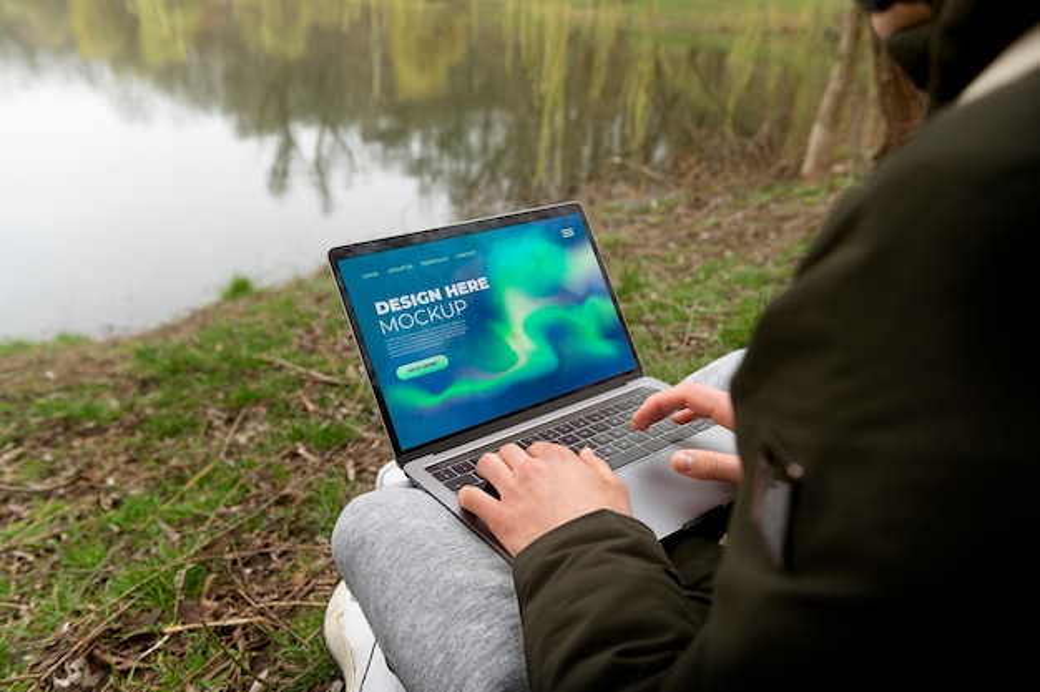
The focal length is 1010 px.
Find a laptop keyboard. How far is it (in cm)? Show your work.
Location: (587, 433)
Edges: (427, 470), (710, 420)
Span in the image = √((710 - 427)² + (470 - 420)²) = 287 px
Real span ≈ 22.9 cm
Distance = focal length · real span / span in the image = 1010 · 22.9 / 287 = 80.6 cm
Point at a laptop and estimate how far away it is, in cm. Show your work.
Location: (510, 357)
Edges: (334, 248), (730, 500)
Span in the image = √((730 - 334)² + (500 - 248)²) = 469 px
Real span ≈ 37.7 cm
Distance = focal length · real span / span in the image = 1010 · 37.7 / 469 = 81.2 cm
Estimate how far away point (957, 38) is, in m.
0.404
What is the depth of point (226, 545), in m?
1.102
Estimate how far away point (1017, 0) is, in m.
0.387
